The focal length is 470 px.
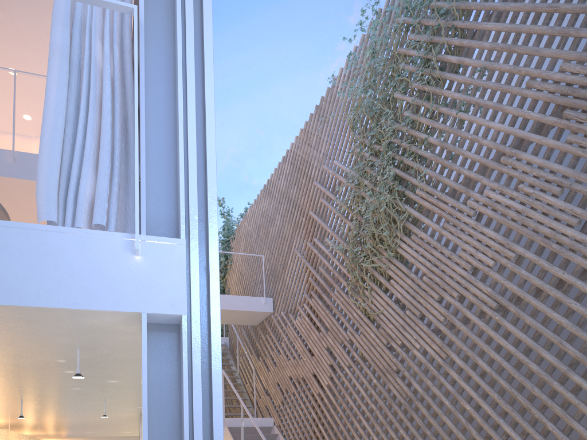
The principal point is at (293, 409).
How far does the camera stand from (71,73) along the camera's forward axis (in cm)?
108

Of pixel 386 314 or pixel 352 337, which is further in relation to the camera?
pixel 352 337

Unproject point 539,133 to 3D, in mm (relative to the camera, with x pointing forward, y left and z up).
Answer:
(2308, -1205, 1353)

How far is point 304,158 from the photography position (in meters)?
4.57

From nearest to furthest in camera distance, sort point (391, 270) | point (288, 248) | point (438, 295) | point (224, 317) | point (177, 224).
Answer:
point (177, 224) < point (438, 295) < point (391, 270) < point (288, 248) < point (224, 317)

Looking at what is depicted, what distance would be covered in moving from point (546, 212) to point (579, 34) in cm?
71

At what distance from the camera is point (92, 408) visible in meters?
2.41

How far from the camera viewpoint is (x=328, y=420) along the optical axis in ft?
13.4

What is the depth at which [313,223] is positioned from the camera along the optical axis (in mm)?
4358

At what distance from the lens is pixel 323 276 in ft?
13.7

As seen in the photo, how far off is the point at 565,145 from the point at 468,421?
1335 mm

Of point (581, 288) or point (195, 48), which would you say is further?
point (581, 288)

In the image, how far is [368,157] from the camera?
3407mm

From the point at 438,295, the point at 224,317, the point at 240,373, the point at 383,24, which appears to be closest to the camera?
the point at 438,295

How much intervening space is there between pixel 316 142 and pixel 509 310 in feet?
9.81

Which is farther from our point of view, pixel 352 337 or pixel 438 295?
pixel 352 337

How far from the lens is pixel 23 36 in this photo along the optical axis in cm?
306

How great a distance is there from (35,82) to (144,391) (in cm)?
377

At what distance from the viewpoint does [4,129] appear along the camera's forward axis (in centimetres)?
388

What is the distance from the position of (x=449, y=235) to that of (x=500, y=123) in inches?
22.5

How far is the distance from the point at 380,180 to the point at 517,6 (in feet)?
3.76

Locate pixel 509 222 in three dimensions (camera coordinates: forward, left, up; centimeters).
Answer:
(230, -105, 91)

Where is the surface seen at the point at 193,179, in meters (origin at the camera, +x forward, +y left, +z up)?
(1.01, 0.22, 0.49)
